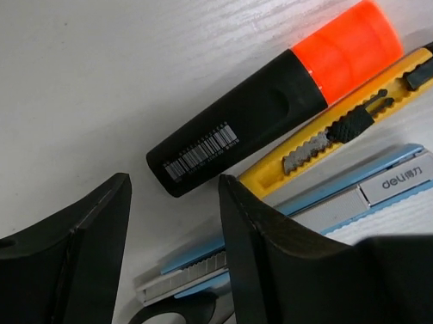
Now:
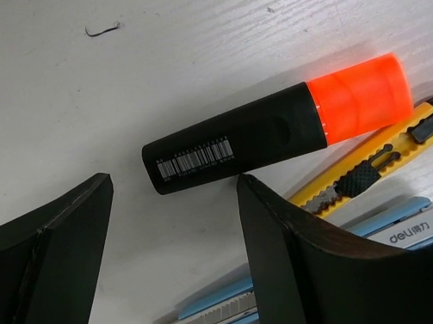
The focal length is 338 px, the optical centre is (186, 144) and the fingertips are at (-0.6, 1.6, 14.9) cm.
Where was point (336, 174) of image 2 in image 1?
[329, 119]
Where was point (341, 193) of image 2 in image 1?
[332, 139]
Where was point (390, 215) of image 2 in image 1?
[383, 161]
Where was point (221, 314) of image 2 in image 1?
[206, 267]
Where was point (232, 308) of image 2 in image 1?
[215, 263]
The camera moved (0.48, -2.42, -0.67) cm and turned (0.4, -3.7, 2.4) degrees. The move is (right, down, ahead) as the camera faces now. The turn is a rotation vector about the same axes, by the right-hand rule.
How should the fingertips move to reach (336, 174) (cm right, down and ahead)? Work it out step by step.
Match in image 1: (329, 119)
Lens distortion: small
With the camera's turn undone = (329, 119) rotated by (-0.4, 3.7, -2.4) degrees = (354, 114)
Parallax in y = 114 - 174 = -60 px
Pixels from centre = 114 - 144 = -30 px
Depth = (focal length * move down - pixels from centre * move ahead) / parallax = (338 * (-2.42) - (-30) * (-0.67)) / (-60) = (-817.96 - 20.1) / (-60) = -838.06 / (-60) = 14.0 cm
Right of the camera = (x - centre x) * depth / focal length = (336 - 186) * 14.0 / 338 = 6.2 cm
Down from the camera = (y - centre y) * depth / focal length = (174 - 144) * 14.0 / 338 = 1.2 cm
Offset = (right, down, depth) - fingertips = (6.2, 1.2, 14.0) - (-0.6, 1.6, 14.9) = (6.8, -0.4, -0.9) cm
If I closed now, would that point be between the fingertips? no
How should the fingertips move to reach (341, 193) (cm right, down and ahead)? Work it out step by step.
Match in image 1: (332, 139)
Lens distortion: small
With the camera's turn undone = (332, 139) rotated by (-0.4, 3.7, -2.4) degrees = (358, 134)
Parallax in y = 134 - 193 = -59 px
Pixels from centre = 134 - 144 = -10 px
Depth = (focal length * move down - pixels from centre * move ahead) / parallax = (338 * (-2.42) - (-10) * (-0.67)) / (-59) = (-817.96 - 6.7) / (-59) = -824.66 / (-59) = 14.0 cm
Right of the camera = (x - centre x) * depth / focal length = (341 - 186) * 14.0 / 338 = 6.4 cm
Down from the camera = (y - centre y) * depth / focal length = (193 - 144) * 14.0 / 338 = 2.0 cm
Offset = (right, down, depth) - fingertips = (6.4, 2.0, 14.0) - (-0.6, 1.6, 14.9) = (7.0, 0.4, -0.9) cm
If I closed now, would that point be between the fingertips? no
